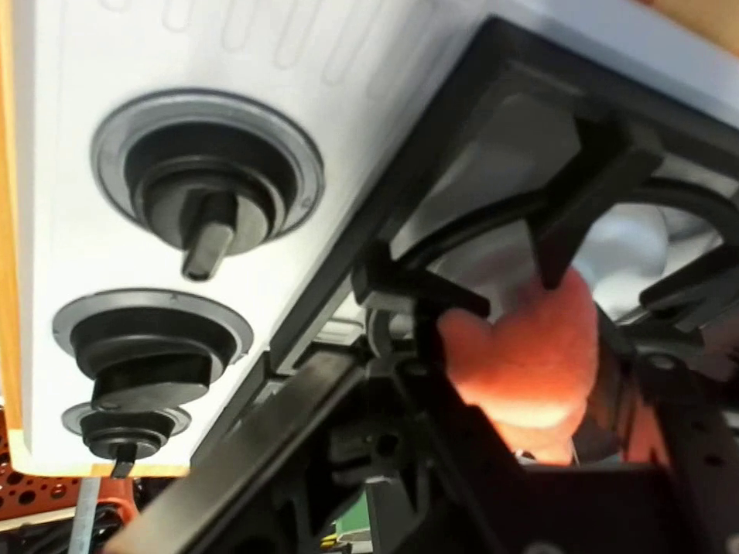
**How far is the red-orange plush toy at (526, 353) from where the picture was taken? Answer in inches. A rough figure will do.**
I'd estimate 5 in.

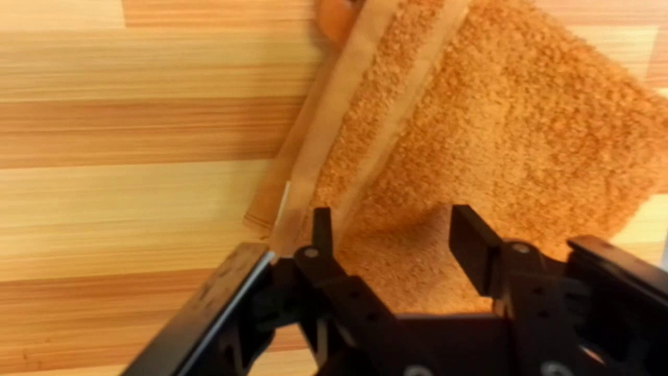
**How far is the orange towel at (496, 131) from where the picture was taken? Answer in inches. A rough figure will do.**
I'd estimate 7 in.

